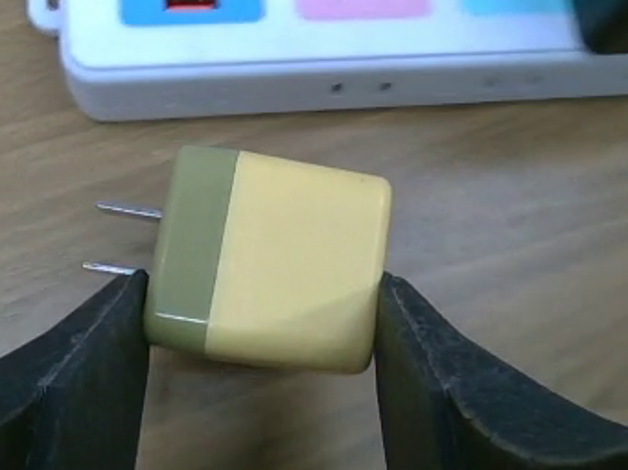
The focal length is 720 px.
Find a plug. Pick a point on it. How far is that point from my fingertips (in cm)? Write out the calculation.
Where the fingertips would meet: pixel (264, 290), depth ~ 14.9 cm
Plug: pixel (271, 258), depth ~ 13.8 cm
Ahead = object depth - fingertip depth = 13.8 - 14.9 = -1.1 cm
Right of the fingertips ~ 0.2 cm
Down from the fingertips ~ -0.7 cm
Distance = sqrt(ahead**2 + right**2 + down**2) = sqrt((-1.1)**2 + 0.2**2 + (-0.7)**2) = 1.3 cm
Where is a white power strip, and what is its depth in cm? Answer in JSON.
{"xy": [253, 91], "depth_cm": 18.0}
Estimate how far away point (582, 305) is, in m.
0.195
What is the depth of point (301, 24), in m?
0.173
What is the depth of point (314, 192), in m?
0.142
